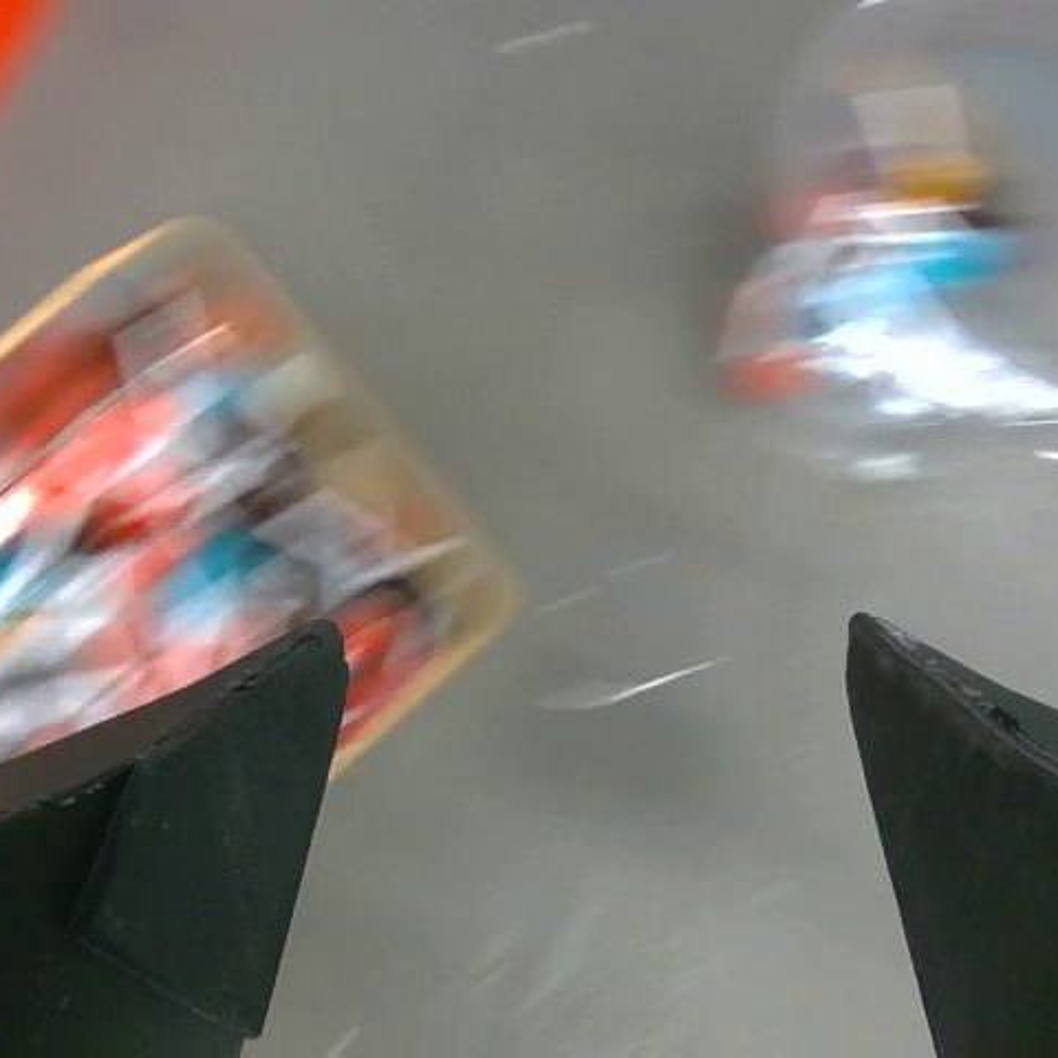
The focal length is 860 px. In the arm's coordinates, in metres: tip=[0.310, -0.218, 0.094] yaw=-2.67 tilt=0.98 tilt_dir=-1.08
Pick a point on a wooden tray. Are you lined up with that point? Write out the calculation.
Wooden tray: at (448, 536)
Going straight down, the gripper lands at: (601, 634)
Offset right in the image ≈ -0.040 m
Offset up in the image ≈ 0.026 m
Image right, in the arm's axes = (cos(yaw), sin(yaw)) = (cos(-2.67), sin(-2.67)) = (-0.891, -0.454)
Image up, in the arm's axes = (-sin(yaw), cos(yaw)) = (0.454, -0.891)
Move = offset right * image right + offset up * image up = -0.040 * (-0.891, -0.454) + 0.026 * (0.454, -0.891) = (0.047, -0.005) m
New position = tip + move = (0.310, -0.218) + (0.047, -0.005) = (0.357, -0.223) m
Length of the move = sqrt(0.047^2 + (-0.005)^2) = 0.047 m
Lined up (within 0.02 m)? 0.047 >= 0.02, so no
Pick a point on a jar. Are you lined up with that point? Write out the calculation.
Jar: at (995, 243)
Going straight down, the gripper lands at: (601, 634)
Offset right in the image ≈ 0.108 m
Offset up in the image ≈ 0.106 m
Image right, in the arm's axes = (cos(yaw), sin(yaw)) = (cos(-2.67), sin(-2.67)) = (-0.891, -0.454)
Image up, in the arm's axes = (-sin(yaw), cos(yaw)) = (0.454, -0.891)
Move = offset right * image right + offset up * image up = 0.108 * (-0.891, -0.454) + 0.106 * (0.454, -0.891) = (-0.048, -0.143) m
New position = tip + move = (0.310, -0.218) + (-0.048, -0.143) = (0.262, -0.361) m
Length of the move = sqrt((-0.048)^2 + (-0.143)^2) = 0.151 m
Lined up (within 0.02 m)? 0.151 >= 0.02, so no
